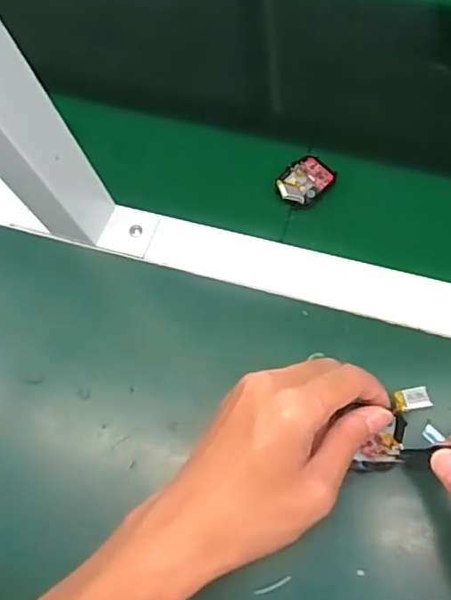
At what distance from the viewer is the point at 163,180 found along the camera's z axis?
0.469 metres

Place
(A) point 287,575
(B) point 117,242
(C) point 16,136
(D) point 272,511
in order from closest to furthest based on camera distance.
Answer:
1. (D) point 272,511
2. (C) point 16,136
3. (A) point 287,575
4. (B) point 117,242

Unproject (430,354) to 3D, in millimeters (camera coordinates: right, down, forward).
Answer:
(147, 38, 388)

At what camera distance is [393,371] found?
39.4 cm

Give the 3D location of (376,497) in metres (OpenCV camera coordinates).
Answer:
(0.097, 0.123, 0.362)

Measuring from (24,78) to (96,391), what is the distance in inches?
8.43

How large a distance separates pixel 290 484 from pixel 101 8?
68.7 centimetres

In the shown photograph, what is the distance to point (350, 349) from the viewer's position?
15.81 inches

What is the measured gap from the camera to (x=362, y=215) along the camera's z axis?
0.461 meters

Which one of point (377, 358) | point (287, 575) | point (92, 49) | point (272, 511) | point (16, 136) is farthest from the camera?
point (92, 49)

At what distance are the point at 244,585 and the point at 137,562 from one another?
99 millimetres

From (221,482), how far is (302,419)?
0.165 ft

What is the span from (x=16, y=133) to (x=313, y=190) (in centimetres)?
22.5

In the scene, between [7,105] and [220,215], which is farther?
[220,215]

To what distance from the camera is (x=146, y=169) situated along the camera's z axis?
46.3cm

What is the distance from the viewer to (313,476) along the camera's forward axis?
0.980 feet

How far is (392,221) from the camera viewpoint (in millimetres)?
459

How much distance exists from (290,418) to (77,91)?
27.13 inches

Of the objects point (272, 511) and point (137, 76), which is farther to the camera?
point (137, 76)

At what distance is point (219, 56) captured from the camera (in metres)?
0.812

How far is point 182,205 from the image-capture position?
0.477 metres

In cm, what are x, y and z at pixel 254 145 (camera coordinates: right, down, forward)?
(2.6, -13.9, 47.5)
